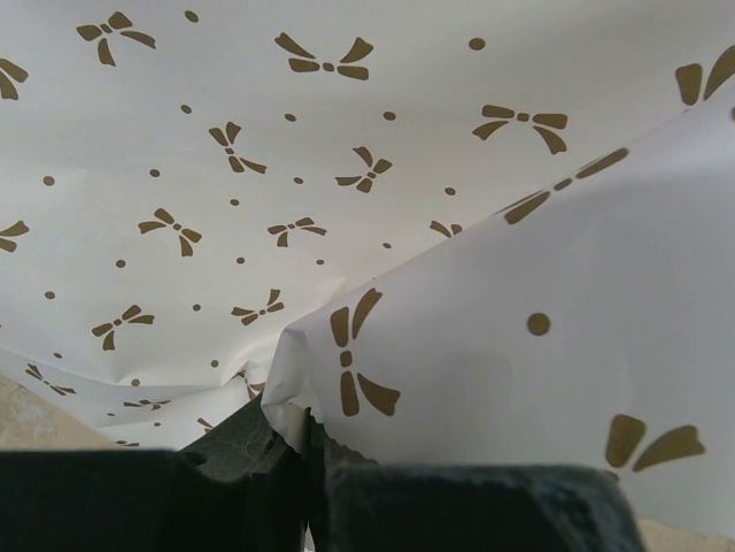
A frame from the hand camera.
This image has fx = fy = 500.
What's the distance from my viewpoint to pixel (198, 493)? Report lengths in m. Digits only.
0.037
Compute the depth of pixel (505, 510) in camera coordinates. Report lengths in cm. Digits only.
3.1
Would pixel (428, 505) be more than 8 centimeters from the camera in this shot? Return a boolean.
False
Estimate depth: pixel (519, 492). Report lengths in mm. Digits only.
32
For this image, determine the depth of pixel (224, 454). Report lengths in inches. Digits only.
2.9
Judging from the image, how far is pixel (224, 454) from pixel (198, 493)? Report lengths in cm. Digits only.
3.8
